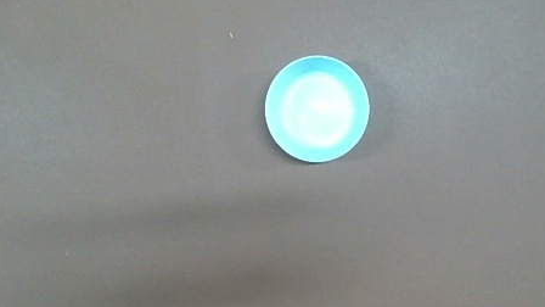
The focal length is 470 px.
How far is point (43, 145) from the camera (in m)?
0.599
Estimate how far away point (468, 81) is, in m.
0.571
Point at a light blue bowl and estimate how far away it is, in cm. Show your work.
Location: (315, 99)
Opposite edges: (317, 56), (317, 162)
Span in the image = 162 - 56 = 106 px
True span: about 12.3 cm
Depth = focal length * true span / span in the image = 470 * 12.3 / 106 = 54.5 cm
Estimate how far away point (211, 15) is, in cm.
56.5
